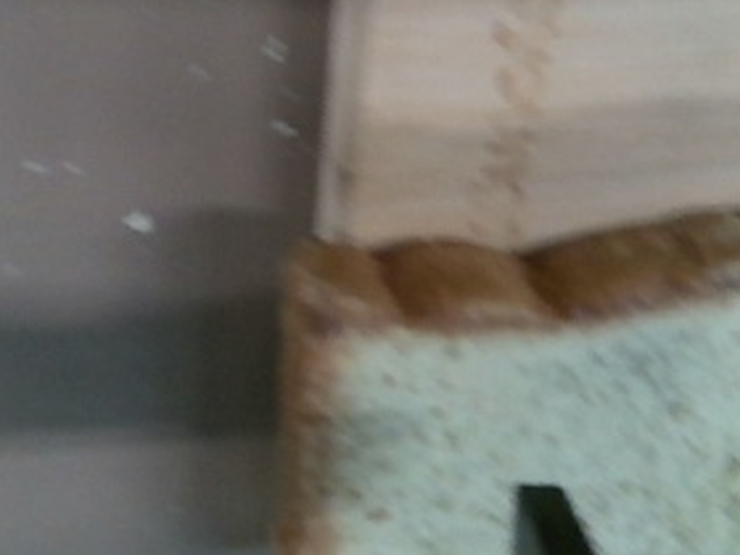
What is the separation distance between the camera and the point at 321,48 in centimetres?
16.2

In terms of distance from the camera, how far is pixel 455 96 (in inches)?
6.20

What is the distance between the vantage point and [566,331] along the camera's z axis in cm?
16.9

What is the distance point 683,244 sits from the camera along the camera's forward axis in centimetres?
17.8

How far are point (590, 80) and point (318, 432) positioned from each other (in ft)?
0.231

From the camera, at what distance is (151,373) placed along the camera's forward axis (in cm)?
19.3

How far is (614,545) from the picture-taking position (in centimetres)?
20.9

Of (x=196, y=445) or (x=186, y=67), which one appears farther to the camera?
(x=196, y=445)

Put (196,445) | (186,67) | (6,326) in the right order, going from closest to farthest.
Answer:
(186,67)
(6,326)
(196,445)

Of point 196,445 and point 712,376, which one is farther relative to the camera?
point 196,445

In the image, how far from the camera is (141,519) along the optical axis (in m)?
0.215

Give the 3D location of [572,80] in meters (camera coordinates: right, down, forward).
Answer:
(0.032, -0.031, 0.161)

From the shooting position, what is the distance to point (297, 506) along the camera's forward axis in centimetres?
17.8

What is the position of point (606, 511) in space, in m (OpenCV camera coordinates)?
(0.044, 0.043, 0.202)

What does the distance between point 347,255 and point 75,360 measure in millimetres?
57

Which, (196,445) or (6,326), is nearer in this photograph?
(6,326)

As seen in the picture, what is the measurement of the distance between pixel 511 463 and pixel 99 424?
77 mm

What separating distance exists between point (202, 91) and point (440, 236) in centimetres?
4.7

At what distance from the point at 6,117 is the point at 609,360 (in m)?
0.106

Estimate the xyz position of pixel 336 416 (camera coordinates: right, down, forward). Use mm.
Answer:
(-5, 21, 165)

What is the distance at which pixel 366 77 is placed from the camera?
0.151 metres

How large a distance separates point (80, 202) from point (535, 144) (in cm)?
7.5

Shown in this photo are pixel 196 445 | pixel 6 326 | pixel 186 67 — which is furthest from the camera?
pixel 196 445
